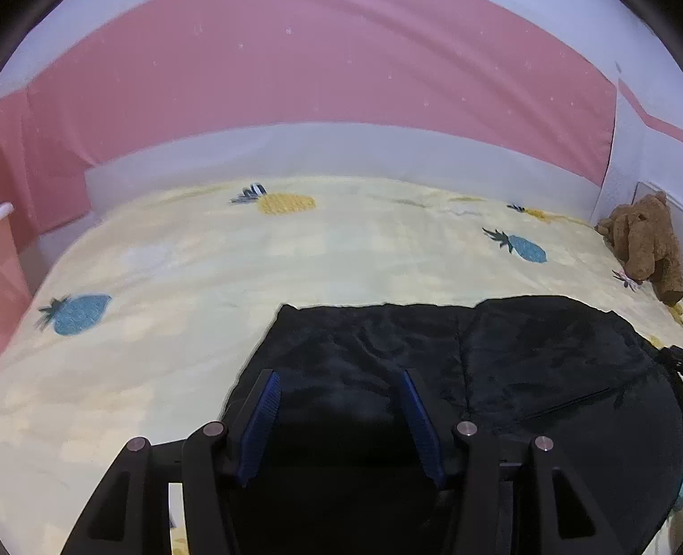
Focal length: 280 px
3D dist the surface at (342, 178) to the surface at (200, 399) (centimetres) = 55
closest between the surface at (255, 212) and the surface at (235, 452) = surface at (235, 452)
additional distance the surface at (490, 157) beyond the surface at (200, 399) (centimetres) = 42
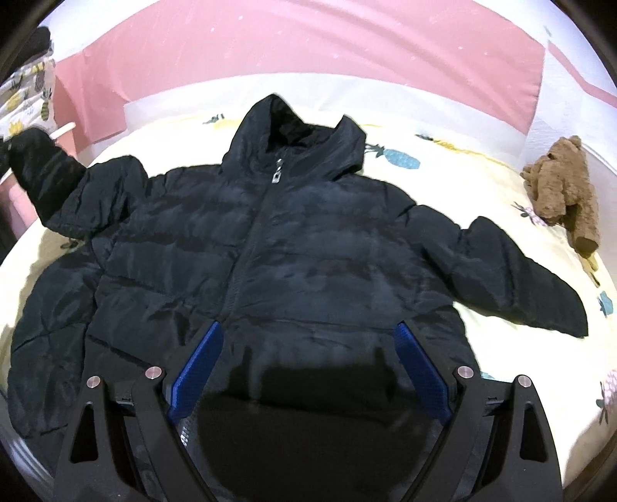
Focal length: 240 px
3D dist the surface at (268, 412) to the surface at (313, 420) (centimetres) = 3
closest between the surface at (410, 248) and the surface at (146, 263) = surface at (146, 263)
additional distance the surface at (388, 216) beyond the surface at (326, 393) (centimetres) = 15
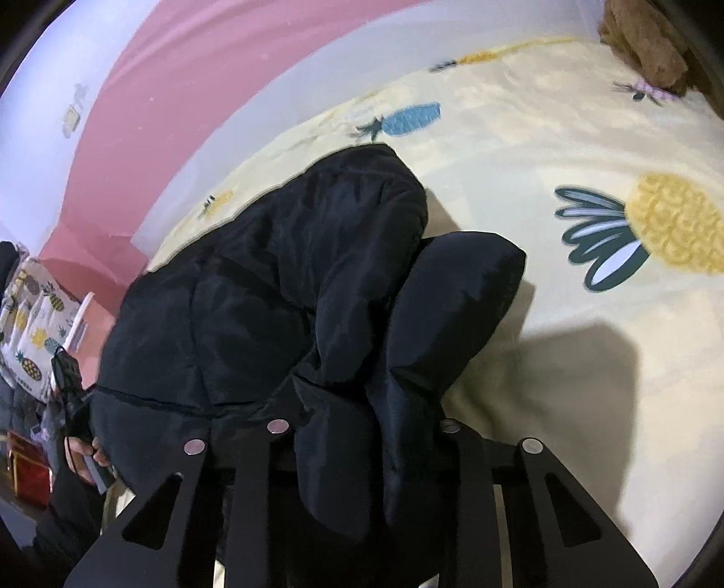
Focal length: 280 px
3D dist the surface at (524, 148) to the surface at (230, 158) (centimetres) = 72
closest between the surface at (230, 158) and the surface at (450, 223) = surface at (450, 223)
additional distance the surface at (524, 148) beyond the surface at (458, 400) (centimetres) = 8
